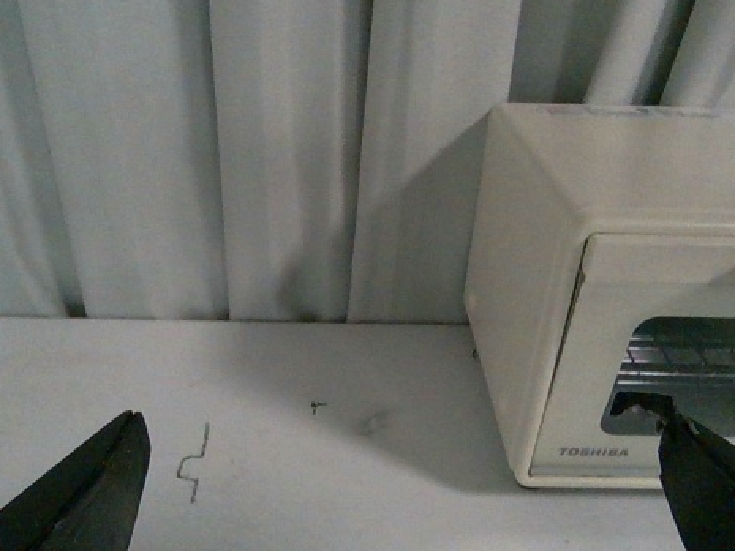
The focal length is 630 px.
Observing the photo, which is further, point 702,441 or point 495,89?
point 495,89

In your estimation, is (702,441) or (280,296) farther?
(280,296)

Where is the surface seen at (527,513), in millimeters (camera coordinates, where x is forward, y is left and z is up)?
(403, -101, -152)

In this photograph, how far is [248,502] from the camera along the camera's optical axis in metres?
0.401

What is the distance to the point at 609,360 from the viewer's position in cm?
34.9

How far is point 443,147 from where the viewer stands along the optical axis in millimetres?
480

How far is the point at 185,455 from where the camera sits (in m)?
0.432

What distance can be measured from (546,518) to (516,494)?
0.079ft

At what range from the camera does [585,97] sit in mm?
485

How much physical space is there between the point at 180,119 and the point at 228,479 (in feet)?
0.859

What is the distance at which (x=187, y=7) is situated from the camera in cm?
42.4

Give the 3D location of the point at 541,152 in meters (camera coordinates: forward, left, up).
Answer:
(0.380, -0.103, 0.073)

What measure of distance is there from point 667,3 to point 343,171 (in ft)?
0.844

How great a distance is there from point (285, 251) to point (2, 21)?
0.862ft

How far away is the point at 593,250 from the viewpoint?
0.307 m

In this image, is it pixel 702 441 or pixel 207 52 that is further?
pixel 207 52

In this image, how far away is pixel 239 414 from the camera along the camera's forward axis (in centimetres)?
47.1

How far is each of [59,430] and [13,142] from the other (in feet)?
0.726

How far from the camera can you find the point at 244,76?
0.440 metres

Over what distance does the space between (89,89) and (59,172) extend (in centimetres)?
7.4

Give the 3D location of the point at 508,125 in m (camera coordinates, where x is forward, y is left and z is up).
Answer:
(0.431, -0.094, 0.101)
